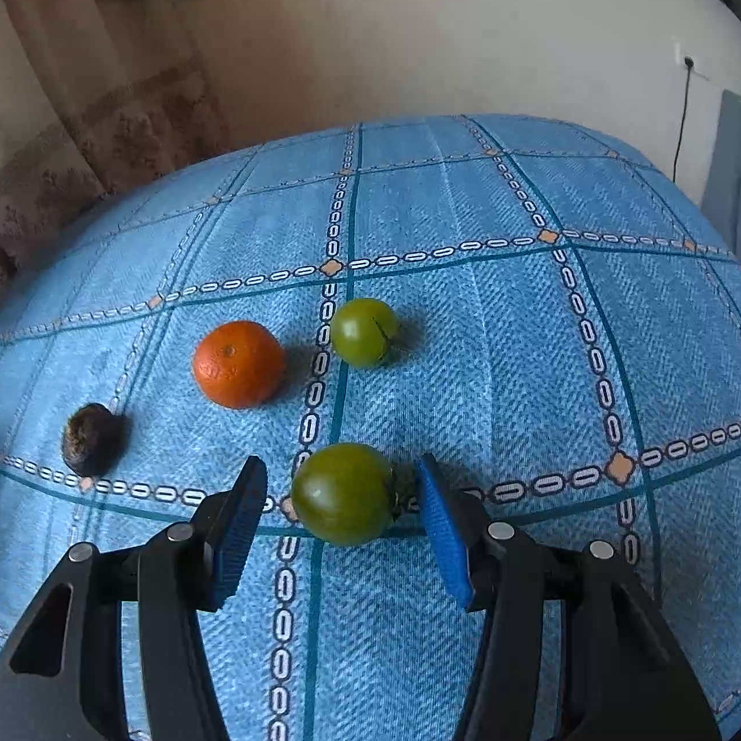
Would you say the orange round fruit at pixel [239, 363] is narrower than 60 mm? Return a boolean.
True

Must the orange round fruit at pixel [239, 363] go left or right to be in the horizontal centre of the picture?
Right.

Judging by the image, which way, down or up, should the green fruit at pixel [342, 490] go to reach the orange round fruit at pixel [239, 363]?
Up.

